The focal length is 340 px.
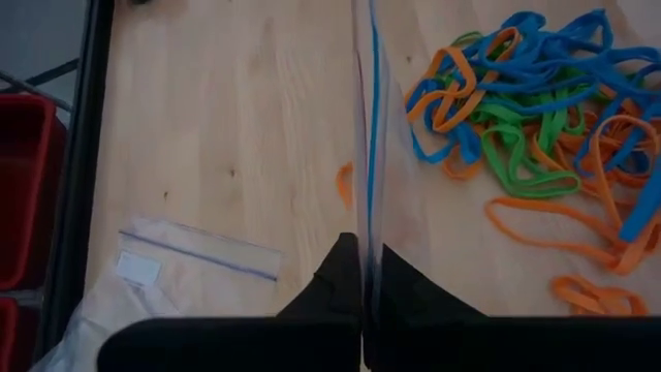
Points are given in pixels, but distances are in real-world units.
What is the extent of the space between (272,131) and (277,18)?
125 millimetres

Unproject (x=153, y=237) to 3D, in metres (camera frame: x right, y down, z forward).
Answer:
(-0.158, 0.042, 0.293)

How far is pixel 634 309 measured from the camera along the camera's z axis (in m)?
0.180

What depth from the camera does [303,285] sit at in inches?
9.47

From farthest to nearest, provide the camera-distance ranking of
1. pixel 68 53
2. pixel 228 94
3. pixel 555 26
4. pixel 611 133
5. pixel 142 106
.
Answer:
1. pixel 68 53
2. pixel 142 106
3. pixel 228 94
4. pixel 555 26
5. pixel 611 133

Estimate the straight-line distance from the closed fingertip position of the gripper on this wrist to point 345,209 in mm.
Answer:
139

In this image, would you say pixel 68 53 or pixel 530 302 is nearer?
pixel 530 302

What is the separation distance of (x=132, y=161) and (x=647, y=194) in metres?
0.398

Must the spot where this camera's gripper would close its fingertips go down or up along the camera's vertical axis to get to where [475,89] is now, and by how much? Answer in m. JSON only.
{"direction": "up", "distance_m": 0.082}

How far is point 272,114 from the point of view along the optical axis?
0.295 m

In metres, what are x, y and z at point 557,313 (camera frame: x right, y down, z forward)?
(0.129, 0.072, 0.191)

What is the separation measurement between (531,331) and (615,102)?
0.743 ft

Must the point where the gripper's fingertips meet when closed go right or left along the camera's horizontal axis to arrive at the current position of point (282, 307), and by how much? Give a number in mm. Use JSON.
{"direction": "left", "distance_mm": 47}

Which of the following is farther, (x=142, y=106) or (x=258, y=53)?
(x=142, y=106)

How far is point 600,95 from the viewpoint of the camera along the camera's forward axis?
0.672ft

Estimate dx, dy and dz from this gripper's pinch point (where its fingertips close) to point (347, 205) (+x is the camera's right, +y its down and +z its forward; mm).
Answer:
(1, -7, 139)

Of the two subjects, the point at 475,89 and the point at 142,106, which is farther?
the point at 142,106

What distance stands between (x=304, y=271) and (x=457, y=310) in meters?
0.193

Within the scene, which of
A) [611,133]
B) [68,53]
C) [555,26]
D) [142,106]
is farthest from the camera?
[68,53]

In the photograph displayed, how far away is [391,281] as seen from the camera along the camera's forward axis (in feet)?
0.238

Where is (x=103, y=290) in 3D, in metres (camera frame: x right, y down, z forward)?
(-0.201, 0.089, 0.290)

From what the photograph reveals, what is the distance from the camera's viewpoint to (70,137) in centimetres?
34.2

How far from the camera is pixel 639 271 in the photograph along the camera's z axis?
0.607 ft

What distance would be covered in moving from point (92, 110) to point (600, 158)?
456mm

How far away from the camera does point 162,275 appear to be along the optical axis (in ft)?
0.912

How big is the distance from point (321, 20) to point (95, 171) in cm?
27.3

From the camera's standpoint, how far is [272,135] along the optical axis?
11.33 inches
